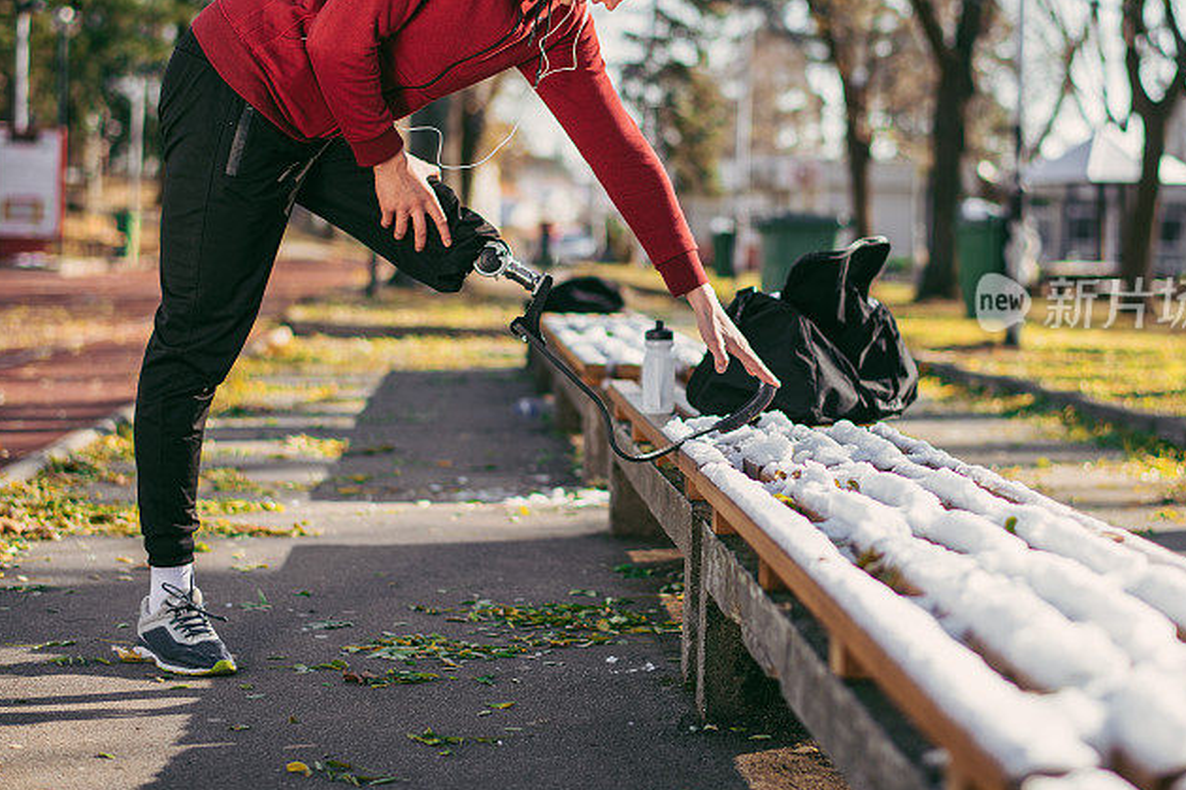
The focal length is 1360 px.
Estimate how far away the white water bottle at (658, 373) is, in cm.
478.9
